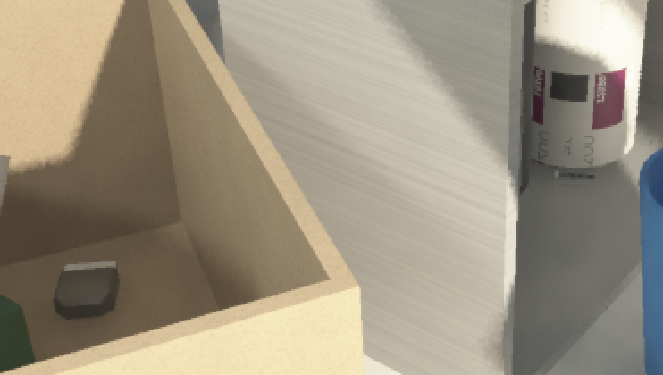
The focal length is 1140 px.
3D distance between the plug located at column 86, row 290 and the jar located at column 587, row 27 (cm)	30.4
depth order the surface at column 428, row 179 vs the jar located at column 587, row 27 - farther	jar located at column 587, row 27
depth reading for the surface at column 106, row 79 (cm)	61.7
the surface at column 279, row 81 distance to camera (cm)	52.6
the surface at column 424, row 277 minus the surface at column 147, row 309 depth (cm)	-9.5
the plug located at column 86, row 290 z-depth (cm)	61.3
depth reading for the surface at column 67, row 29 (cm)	59.5
